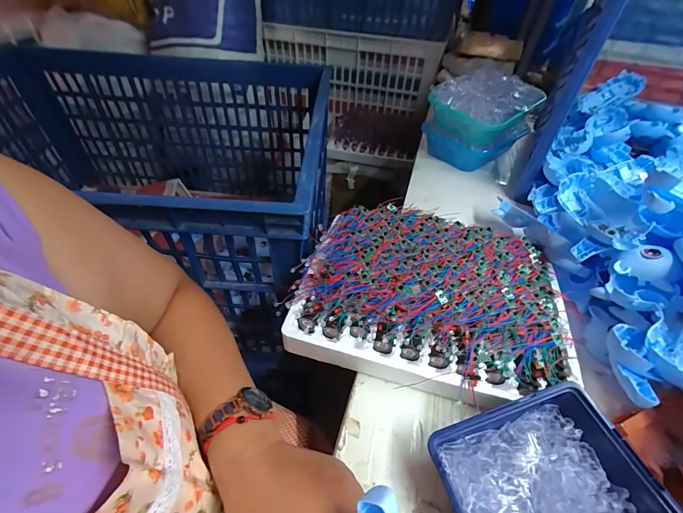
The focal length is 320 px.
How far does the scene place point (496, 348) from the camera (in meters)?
0.385

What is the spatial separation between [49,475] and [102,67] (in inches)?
40.49

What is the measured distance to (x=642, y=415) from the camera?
13.49 inches

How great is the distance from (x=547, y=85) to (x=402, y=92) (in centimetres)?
48.5

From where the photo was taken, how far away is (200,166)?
43.10 inches

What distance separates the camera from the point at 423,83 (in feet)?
3.775

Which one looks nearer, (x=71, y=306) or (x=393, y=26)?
(x=71, y=306)

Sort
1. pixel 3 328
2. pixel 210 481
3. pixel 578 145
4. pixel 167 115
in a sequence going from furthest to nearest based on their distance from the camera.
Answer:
1. pixel 167 115
2. pixel 578 145
3. pixel 210 481
4. pixel 3 328

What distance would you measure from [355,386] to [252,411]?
0.534ft

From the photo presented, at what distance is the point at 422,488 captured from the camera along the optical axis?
0.318 m

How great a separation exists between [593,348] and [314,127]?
53.7 cm

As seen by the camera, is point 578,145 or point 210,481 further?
point 578,145

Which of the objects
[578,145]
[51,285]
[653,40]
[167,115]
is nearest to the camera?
[51,285]

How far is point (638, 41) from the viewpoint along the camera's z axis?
738mm

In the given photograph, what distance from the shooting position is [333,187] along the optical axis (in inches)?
48.31

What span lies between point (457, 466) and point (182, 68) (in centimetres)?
101.6

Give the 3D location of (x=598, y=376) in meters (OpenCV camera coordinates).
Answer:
(0.328, 0.153, 0.410)

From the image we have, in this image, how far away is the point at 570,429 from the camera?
30.5 cm

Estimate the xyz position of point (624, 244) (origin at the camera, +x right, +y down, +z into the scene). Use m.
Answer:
(0.353, -0.015, 0.399)

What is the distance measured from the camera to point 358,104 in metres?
1.267

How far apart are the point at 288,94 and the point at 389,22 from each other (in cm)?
49.5

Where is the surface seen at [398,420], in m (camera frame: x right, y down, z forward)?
(0.064, 0.184, 0.360)

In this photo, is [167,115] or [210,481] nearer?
[210,481]
